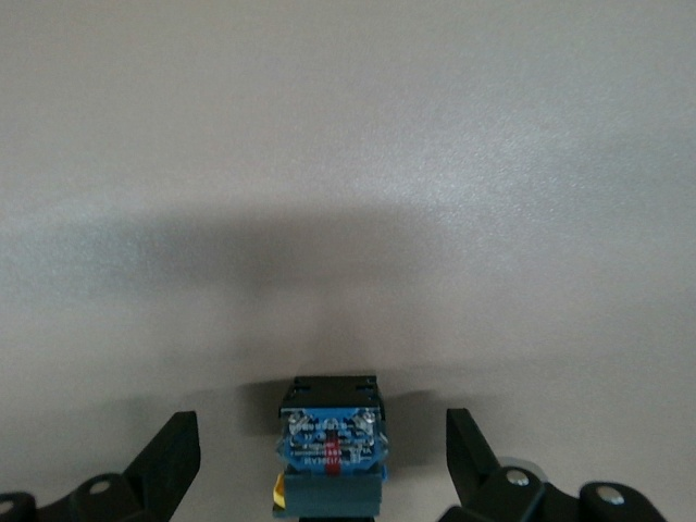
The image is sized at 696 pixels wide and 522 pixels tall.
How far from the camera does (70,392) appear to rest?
167mm

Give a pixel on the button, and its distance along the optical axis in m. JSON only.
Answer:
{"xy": [328, 450], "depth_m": 0.135}

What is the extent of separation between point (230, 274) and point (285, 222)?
2.9cm

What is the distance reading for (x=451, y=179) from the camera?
155 mm

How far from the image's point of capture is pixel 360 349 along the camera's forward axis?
16.2cm

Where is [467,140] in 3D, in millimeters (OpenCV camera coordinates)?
(43, -45, 153)

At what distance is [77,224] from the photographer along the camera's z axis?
16.1 cm

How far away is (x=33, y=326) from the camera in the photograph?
0.165 metres

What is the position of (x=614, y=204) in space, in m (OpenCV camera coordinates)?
(0.098, -0.021, 0.154)

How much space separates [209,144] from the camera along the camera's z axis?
156 mm

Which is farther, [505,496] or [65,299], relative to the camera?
[65,299]

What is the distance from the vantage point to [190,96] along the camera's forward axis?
0.508ft

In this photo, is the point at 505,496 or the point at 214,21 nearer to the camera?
the point at 505,496

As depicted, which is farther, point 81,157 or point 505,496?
point 81,157

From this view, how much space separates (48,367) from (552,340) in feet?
0.651

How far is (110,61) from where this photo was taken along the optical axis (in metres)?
0.154

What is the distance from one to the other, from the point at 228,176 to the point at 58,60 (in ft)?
0.251

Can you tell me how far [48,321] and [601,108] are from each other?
0.225 m
